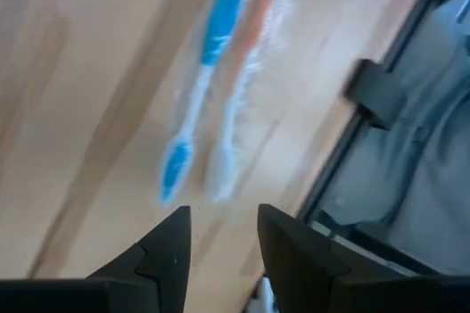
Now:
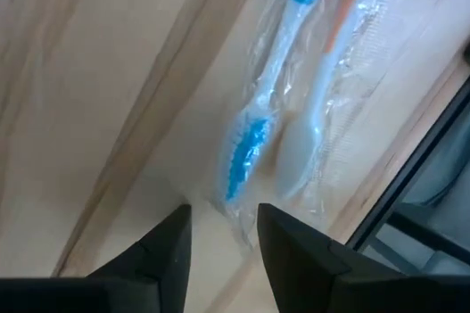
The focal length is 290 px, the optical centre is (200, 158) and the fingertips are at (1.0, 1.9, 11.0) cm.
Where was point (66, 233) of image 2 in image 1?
[43, 231]
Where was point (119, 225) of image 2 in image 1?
[89, 223]
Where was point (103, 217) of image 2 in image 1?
[74, 218]
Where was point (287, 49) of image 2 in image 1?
[200, 96]
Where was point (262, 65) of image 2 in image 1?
[184, 108]
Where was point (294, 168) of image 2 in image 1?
[218, 180]
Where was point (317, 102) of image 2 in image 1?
[227, 132]
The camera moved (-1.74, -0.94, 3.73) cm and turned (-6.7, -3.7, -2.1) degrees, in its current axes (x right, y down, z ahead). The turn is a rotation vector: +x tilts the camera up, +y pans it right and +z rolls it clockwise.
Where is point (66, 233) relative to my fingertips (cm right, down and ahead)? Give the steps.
Match in image 1: (43, 231)
Lens distortion: small
With the camera's turn undone = (43, 231) rotated by (6.7, 3.7, 2.1) degrees = (68, 189)
Shift in y = 189 - 233 = -44 px
Pixels from centre = 189 - 158 = 31 px
Depth = (focal length * move down - pixels from centre * move ahead) / shift = (290 * (-0.94) - 31 * 3.73) / (-44) = (-272.6 - 115.63) / (-44) = -388.23 / (-44) = 8.8 cm
Right of the camera = (x - centre x) * depth / focal length = (66 - 200) * 8.8 / 290 = -4.1 cm
Down from the camera = (y - centre y) * depth / focal length = (233 - 158) * 8.8 / 290 = 2.3 cm
Offset = (right, down, depth) - fingertips = (-4.1, 2.3, 8.8) - (1.0, 1.9, 11.0) = (-5.1, 0.4, -2.2) cm
Between the fingers? no
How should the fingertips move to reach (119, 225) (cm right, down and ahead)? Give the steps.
Match in image 1: (89, 223)
Lens distortion: small
With the camera's turn undone = (89, 223) rotated by (6.7, 3.7, 2.1) degrees = (110, 184)
Shift in y = 184 - 225 = -41 px
Pixels from centre = 184 - 158 = 26 px
Depth = (focal length * move down - pixels from centre * move ahead) / shift = (290 * (-0.94) - 26 * 3.73) / (-41) = (-272.6 - 96.98) / (-41) = -369.58 / (-41) = 9.0 cm
Right of the camera = (x - centre x) * depth / focal length = (119 - 200) * 9.0 / 290 = -2.5 cm
Down from the camera = (y - centre y) * depth / focal length = (225 - 158) * 9.0 / 290 = 2.1 cm
Offset = (right, down, depth) - fingertips = (-2.5, 2.1, 9.0) - (1.0, 1.9, 11.0) = (-3.5, 0.2, -2.0) cm
Between the fingers? maybe
